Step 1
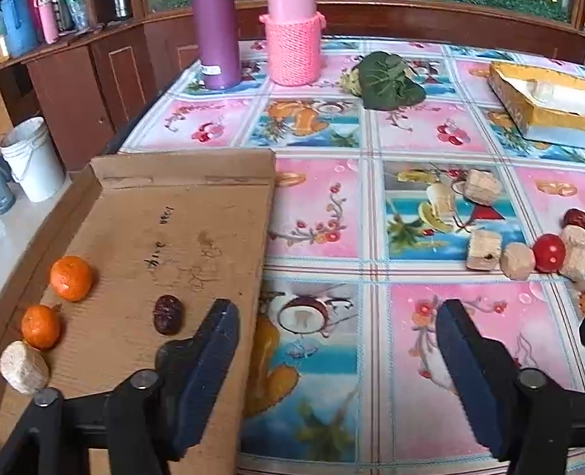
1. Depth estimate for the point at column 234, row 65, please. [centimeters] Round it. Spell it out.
Fifty centimetres.
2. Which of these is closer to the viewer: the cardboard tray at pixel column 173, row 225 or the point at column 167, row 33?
The cardboard tray at pixel column 173, row 225.
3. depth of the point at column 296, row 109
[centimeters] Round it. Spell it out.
Forty-five centimetres.
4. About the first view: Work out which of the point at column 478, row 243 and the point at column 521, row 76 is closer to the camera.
The point at column 478, row 243.
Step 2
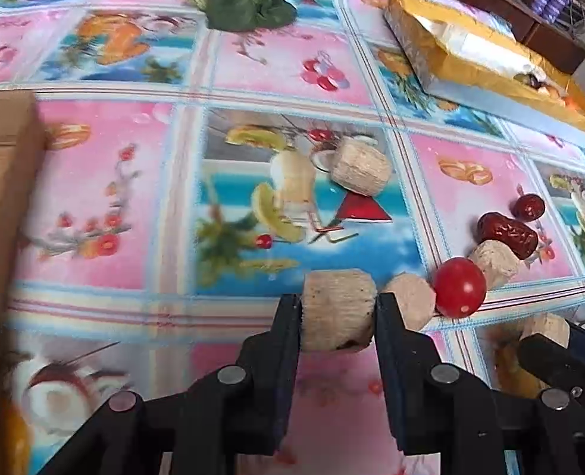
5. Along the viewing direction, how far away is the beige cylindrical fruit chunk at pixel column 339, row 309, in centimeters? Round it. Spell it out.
Eleven centimetres.
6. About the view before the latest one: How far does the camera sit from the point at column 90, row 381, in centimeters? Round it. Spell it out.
Twenty-one centimetres.
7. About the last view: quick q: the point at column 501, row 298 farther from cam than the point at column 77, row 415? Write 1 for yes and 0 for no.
1
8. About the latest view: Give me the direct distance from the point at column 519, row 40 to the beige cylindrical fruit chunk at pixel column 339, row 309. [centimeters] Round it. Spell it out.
One hundred fifty-three centimetres.
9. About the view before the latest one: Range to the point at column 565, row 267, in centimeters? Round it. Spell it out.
Twenty-two centimetres.
